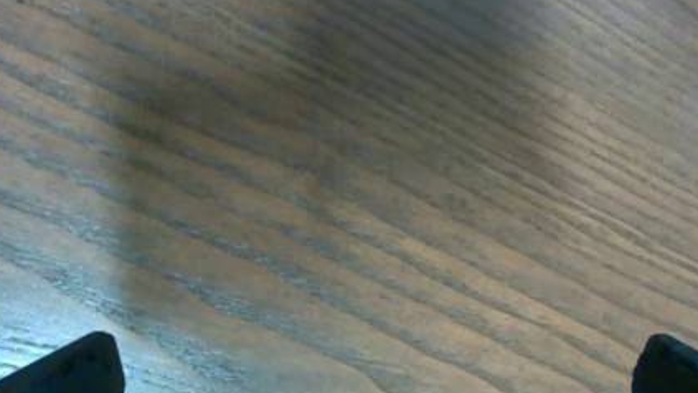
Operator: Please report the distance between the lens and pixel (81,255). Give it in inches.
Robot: 6.2
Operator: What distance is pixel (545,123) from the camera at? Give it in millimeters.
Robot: 201
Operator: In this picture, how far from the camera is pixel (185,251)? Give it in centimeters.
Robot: 16.6
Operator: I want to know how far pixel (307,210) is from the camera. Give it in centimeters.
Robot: 17.6
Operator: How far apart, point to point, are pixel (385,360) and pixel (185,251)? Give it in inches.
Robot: 3.0
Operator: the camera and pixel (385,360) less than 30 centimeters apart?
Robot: yes
